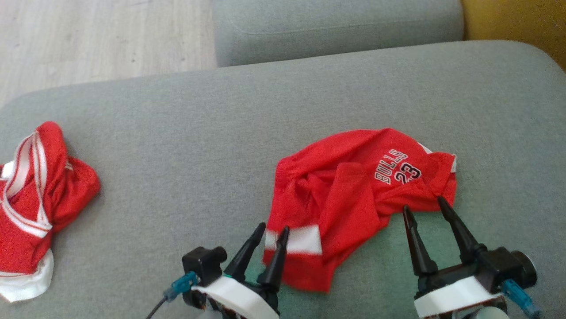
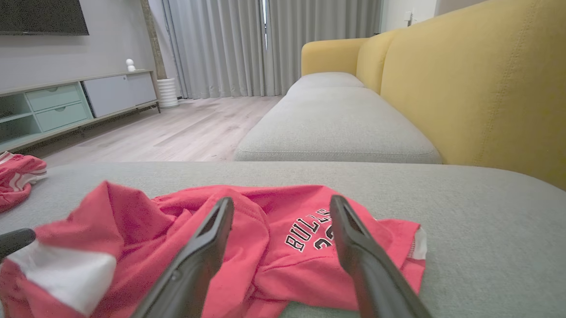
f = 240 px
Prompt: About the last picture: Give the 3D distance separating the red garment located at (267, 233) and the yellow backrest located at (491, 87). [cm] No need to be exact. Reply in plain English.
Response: It's about 57 cm.

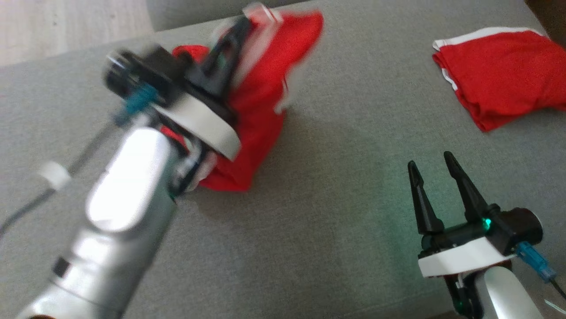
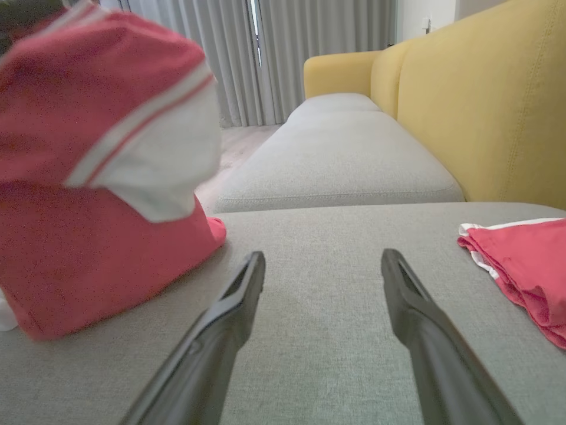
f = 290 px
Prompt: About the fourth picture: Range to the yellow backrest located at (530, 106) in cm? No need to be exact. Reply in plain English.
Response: About 44 cm from the camera.

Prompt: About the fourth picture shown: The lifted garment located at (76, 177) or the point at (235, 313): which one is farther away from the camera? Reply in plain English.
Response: The lifted garment located at (76, 177) is farther.

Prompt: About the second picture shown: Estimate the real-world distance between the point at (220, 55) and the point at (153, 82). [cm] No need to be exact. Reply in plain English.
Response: Roughly 120 cm in a straight line.

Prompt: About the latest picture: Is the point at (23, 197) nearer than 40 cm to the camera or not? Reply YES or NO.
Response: YES.

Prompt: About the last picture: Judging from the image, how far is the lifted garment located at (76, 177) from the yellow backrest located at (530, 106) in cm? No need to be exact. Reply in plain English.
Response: ~60 cm

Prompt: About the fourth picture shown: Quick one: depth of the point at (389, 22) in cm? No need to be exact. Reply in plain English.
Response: Estimated at 313 cm.

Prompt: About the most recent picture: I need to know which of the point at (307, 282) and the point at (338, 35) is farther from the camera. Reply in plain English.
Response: The point at (338, 35) is the farther one.

